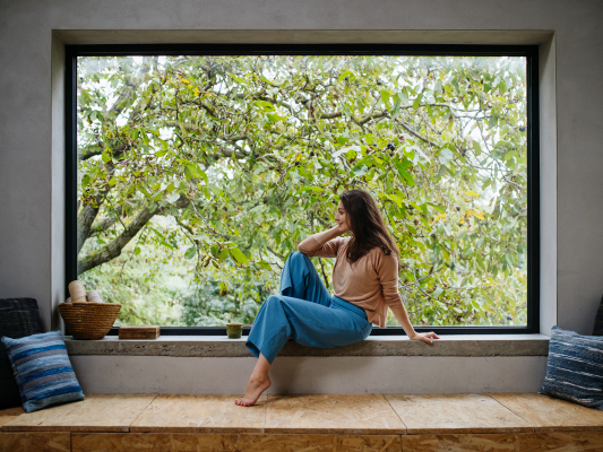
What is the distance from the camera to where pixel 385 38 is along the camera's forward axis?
8.69 feet

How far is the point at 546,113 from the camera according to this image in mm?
2635

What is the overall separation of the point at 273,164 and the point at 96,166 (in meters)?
1.09

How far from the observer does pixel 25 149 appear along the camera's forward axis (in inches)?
100.0

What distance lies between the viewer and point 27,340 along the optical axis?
228cm

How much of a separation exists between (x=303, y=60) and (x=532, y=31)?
1.36 metres

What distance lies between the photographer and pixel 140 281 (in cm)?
271

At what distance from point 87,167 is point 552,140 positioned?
111 inches

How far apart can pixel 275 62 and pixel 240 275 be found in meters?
1.35

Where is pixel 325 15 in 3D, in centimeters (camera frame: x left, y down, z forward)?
(-14, -123, 254)

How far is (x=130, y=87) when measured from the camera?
2.72m

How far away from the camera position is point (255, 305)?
8.93 ft

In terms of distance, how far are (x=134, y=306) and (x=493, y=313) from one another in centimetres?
223

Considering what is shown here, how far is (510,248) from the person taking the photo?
2713mm

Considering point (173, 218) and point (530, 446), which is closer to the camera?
point (530, 446)

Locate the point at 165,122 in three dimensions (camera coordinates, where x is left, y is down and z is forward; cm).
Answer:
(84, -64, 271)

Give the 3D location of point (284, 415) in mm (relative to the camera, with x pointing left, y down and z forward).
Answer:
(82, 926, 2139)

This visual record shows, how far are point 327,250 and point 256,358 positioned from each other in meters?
0.74

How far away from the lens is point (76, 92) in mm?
2761

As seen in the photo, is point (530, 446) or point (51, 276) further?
point (51, 276)
